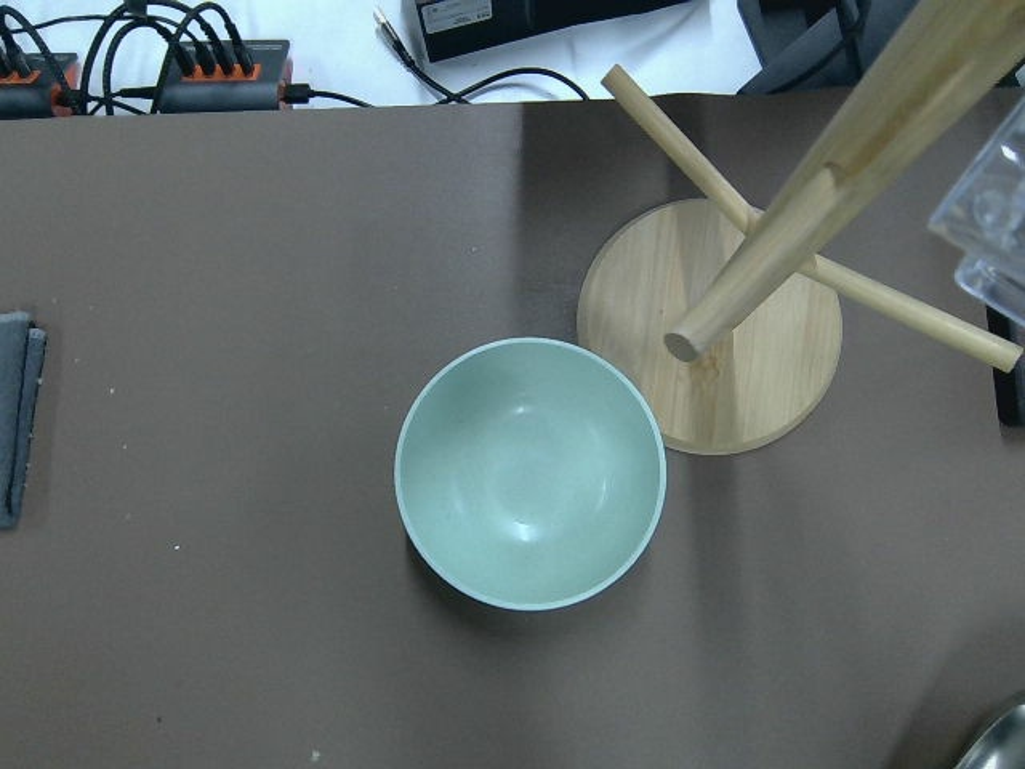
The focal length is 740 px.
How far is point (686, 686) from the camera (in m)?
0.398
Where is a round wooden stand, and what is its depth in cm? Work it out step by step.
Position in the image: (748, 391)
Edge pixels: (596, 258), (810, 411)
Span in the image = sqrt((810 - 596)**2 + (411 - 258)**2) = 263 px
Physical span ~ 14.8 cm
Distance = focal length * physical span / span in the image = 740 * 14.8 / 263 = 41.6 cm
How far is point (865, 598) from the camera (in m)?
0.403
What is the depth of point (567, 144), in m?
0.456
